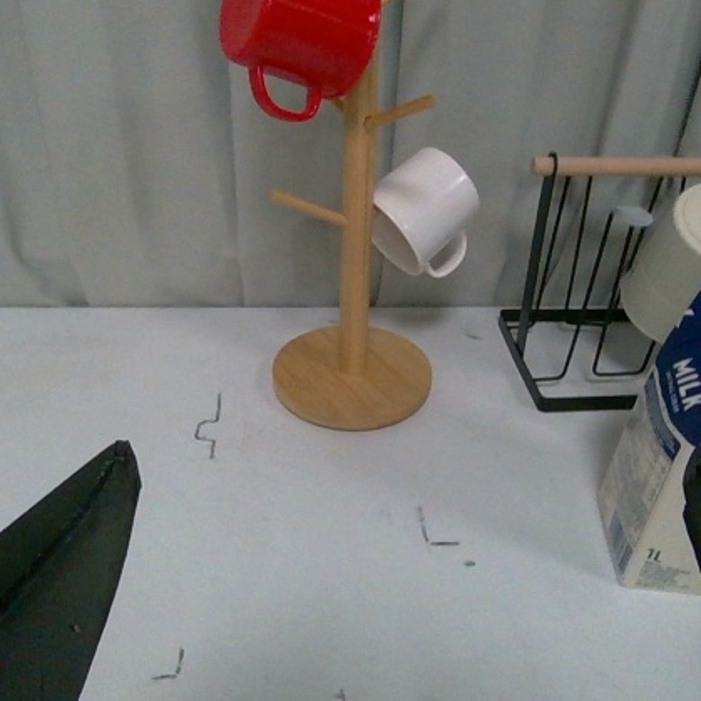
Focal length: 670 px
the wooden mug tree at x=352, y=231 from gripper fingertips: 36.5 cm
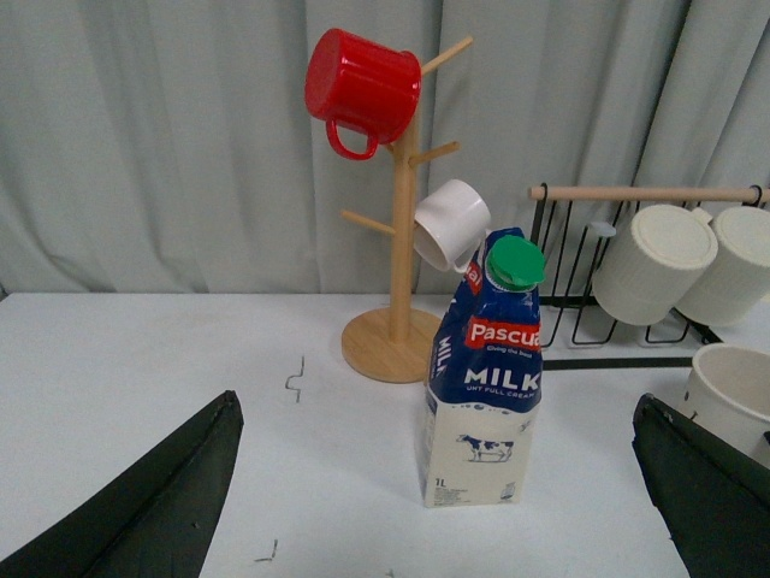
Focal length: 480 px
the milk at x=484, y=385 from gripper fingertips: 20.2 cm
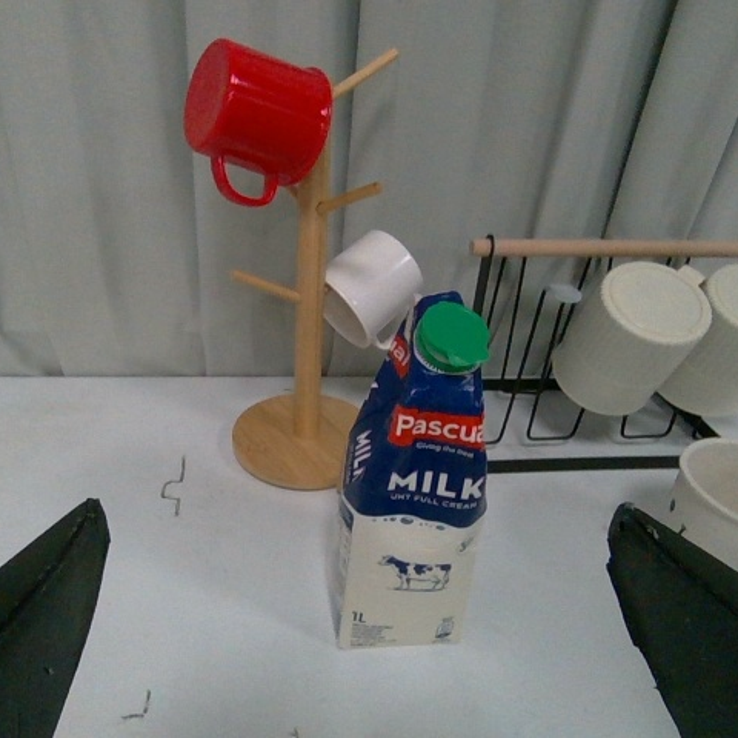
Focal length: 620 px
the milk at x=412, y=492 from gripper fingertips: 20.2 cm
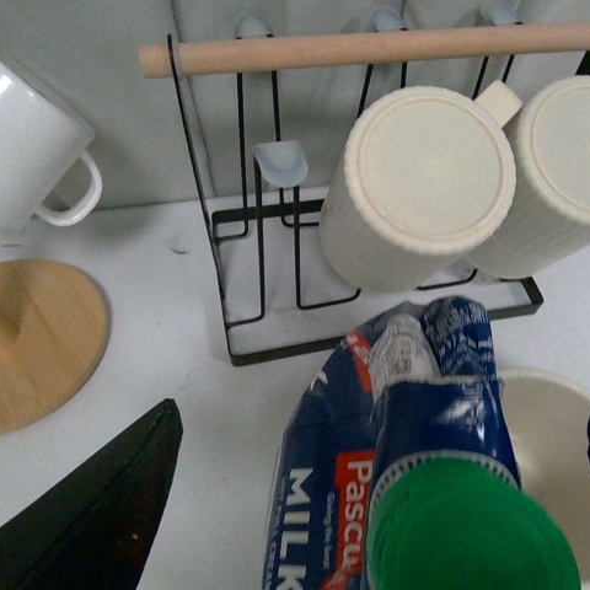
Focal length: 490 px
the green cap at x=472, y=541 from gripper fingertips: 3.4 cm
